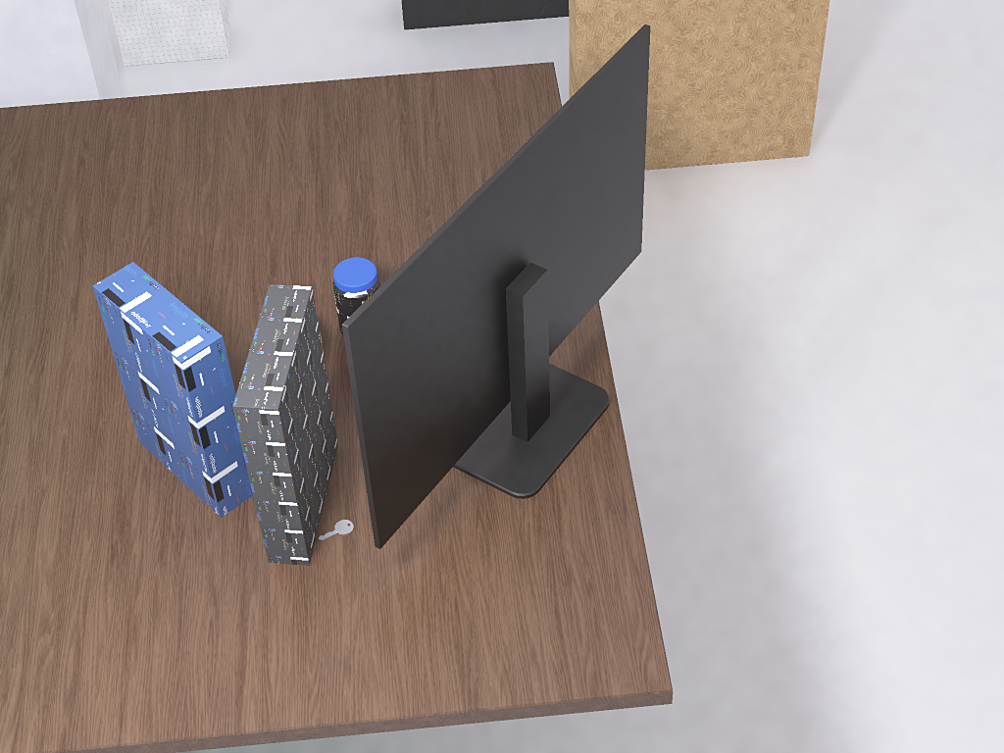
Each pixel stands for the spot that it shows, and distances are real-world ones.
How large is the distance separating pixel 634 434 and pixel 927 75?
1310 millimetres

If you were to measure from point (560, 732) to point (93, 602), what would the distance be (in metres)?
0.930

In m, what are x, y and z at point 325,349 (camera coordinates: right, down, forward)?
(-0.250, -0.038, 2.316)

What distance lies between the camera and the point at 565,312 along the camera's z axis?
2175 mm

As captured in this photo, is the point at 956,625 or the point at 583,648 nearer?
the point at 583,648

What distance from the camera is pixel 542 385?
2140mm

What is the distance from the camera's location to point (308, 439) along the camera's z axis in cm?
200.8

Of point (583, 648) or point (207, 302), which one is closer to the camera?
point (583, 648)

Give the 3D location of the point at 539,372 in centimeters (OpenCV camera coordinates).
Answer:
(4.9, -0.6, 211.3)

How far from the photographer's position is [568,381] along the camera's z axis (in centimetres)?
224.5

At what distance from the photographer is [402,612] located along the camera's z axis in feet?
6.587

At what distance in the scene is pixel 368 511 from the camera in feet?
6.943

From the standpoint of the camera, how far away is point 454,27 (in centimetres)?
401.5

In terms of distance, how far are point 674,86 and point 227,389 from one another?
1746 mm

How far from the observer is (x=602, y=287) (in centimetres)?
225.2

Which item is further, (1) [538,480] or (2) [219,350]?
(1) [538,480]

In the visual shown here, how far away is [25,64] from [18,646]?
1828 millimetres
